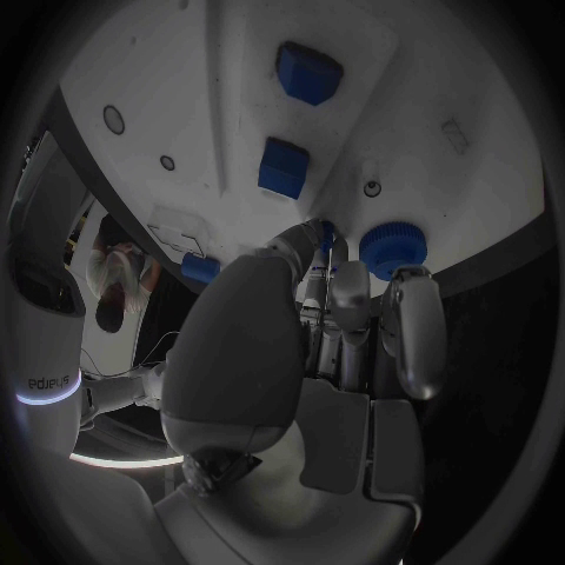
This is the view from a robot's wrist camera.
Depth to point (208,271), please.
Roughly 22.7 centimeters from the viewpoint.

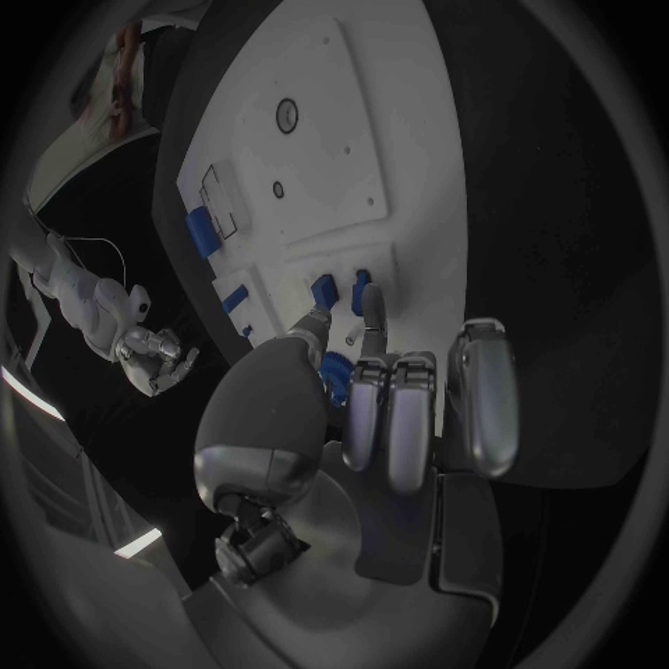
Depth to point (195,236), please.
Roughly 20.9 centimeters from the viewpoint.

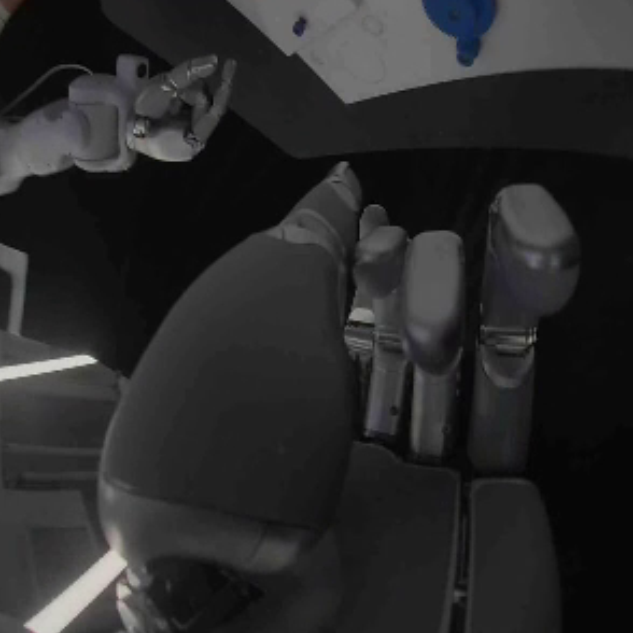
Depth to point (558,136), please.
Roughly 21.8 centimeters from the viewpoint.

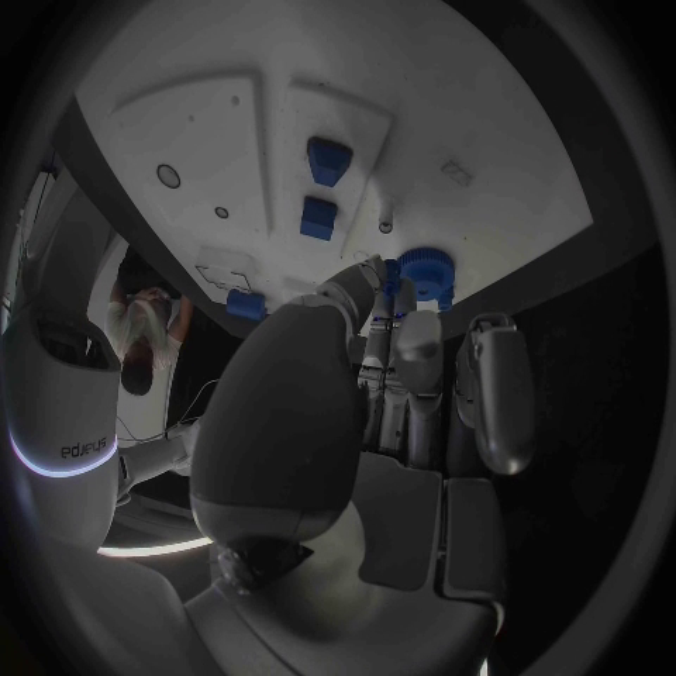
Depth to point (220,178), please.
Roughly 9.6 centimeters from the viewpoint.

